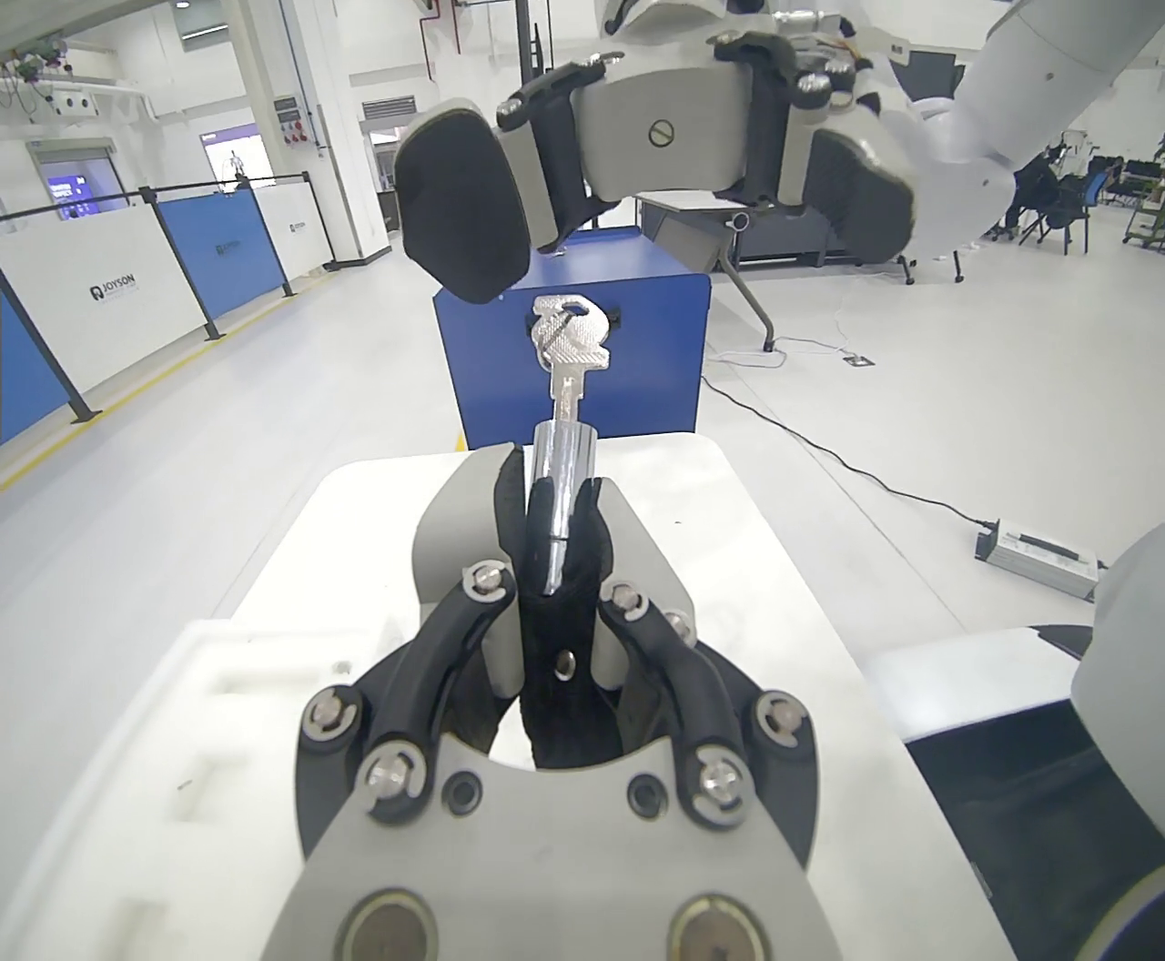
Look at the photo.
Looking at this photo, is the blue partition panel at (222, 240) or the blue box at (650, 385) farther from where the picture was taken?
the blue partition panel
